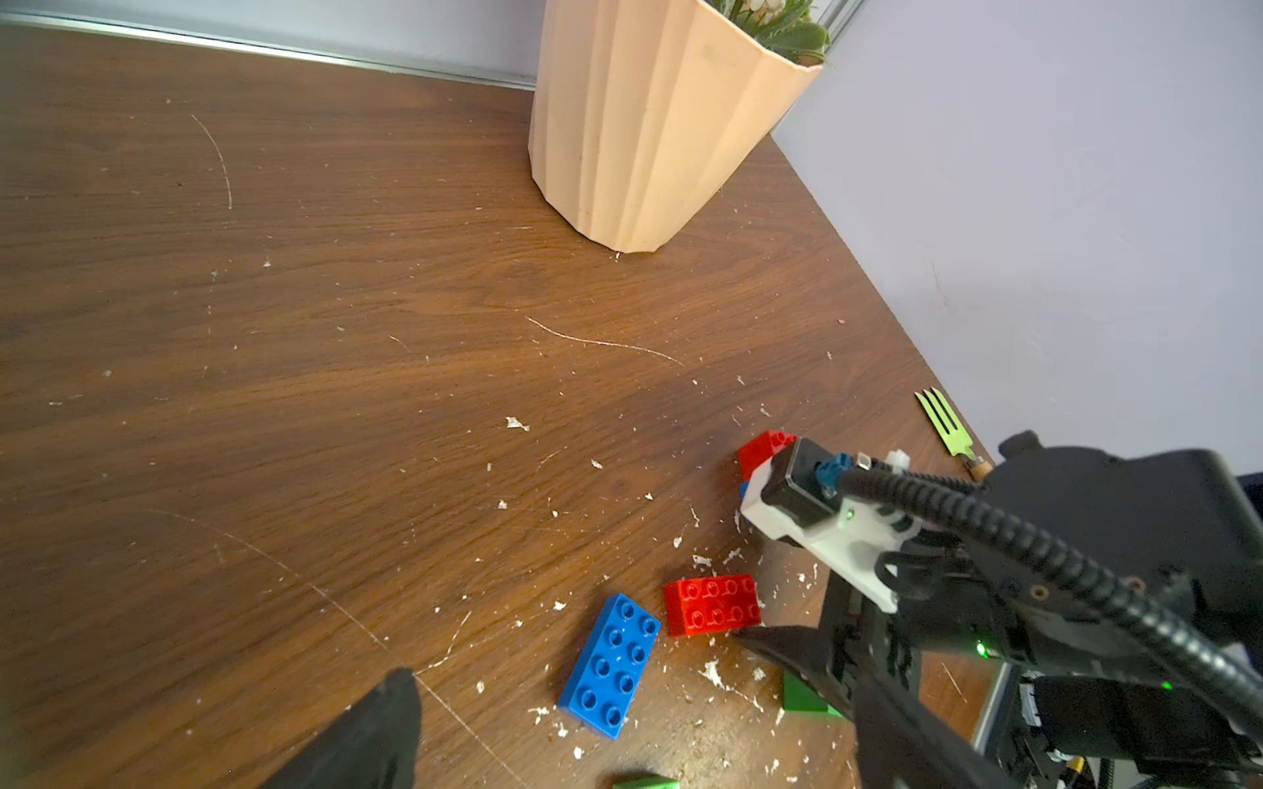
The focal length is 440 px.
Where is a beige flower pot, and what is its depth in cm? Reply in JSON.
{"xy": [660, 91], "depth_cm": 28.1}
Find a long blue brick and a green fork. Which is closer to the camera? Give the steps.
Long blue brick: at (602, 683), depth: about 23.8 cm
Green fork: at (944, 420), depth: about 59.5 cm
Depths: 23.8 < 59.5
Answer: long blue brick
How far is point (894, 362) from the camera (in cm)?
61.2
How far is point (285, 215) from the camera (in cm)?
28.1
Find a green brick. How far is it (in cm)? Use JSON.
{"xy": [800, 705], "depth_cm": 30.0}
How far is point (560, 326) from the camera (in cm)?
34.9
